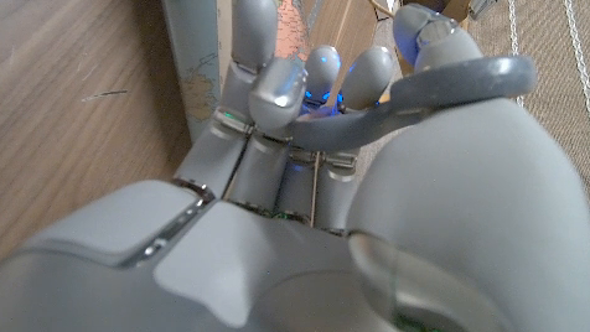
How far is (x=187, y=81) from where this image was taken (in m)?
0.269

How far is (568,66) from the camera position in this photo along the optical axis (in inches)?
18.67

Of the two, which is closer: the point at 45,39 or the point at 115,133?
the point at 45,39

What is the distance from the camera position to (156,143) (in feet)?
1.052

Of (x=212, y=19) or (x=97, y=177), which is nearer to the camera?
(x=212, y=19)

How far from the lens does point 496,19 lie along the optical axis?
60.9 cm

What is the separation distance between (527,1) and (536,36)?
4.59 inches

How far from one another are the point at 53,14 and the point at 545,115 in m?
0.709

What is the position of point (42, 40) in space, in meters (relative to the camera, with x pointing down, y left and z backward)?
(-0.094, 0.199, -0.249)

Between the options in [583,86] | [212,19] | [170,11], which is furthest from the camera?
[583,86]

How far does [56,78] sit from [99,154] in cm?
6.5

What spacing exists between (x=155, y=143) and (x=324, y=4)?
469mm

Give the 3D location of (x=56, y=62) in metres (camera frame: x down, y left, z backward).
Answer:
(-0.080, 0.194, -0.257)

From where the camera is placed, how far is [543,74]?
49.4 centimetres

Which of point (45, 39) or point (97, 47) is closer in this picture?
point (45, 39)

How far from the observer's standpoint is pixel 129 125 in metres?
0.300

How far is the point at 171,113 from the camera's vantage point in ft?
1.092

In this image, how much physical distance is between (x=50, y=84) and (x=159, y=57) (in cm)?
9.6

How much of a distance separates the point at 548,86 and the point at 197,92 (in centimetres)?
64.0

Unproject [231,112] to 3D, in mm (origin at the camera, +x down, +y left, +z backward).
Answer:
(-19, 23, -108)

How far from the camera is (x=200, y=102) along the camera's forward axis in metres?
0.264

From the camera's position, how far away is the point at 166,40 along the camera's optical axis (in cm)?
32.6

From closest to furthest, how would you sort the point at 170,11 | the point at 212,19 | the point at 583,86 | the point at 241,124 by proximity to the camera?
the point at 241,124 < the point at 212,19 < the point at 170,11 < the point at 583,86
